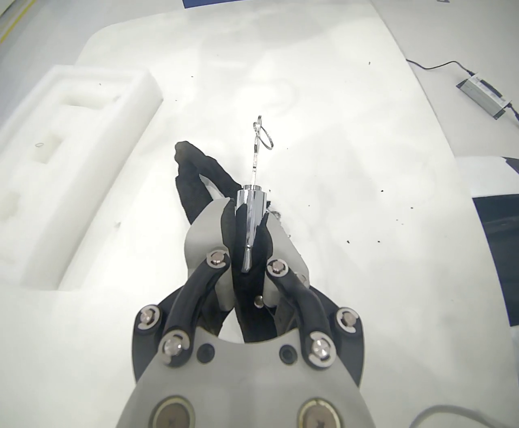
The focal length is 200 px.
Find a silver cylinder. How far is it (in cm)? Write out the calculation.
Location: (251, 195)
Edge pixels: (247, 271), (252, 184)
Apparent span = √((252 - 247)² + (271 - 184)²) = 87 px
True span ≈ 5.4 cm
Depth = focal length · true span / apparent span = 200 · 5.4 / 87 = 12.4 cm
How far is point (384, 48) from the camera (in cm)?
29.1
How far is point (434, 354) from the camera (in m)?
0.159
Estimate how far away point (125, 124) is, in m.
0.249
